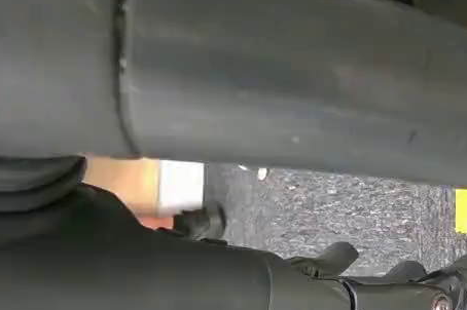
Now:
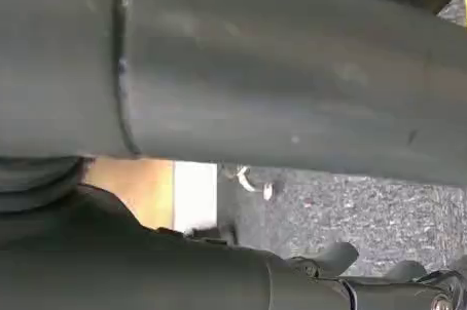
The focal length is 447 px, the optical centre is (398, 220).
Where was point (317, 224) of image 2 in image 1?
[300, 207]
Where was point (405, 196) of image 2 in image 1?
[387, 188]
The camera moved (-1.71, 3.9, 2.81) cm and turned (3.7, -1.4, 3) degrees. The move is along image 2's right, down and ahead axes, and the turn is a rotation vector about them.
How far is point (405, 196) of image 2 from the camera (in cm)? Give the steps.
Match in image 1: (387, 188)
Lens distortion: small
With the camera's turn undone = (387, 188) rotated by (-3.7, 1.4, -3) degrees = (397, 217)
Shift in y = 217 - 196 = 21 px
Pixels from centre = 217 - 220 = -3 px
Depth = (focal length * move down - pixels from centre * move ahead) / shift = (447 * 3.9 - (-3) * 2.81) / 21 = (1743.3 - (-8.43)) / 21 = 1751.73 / 21 = 83.4 cm
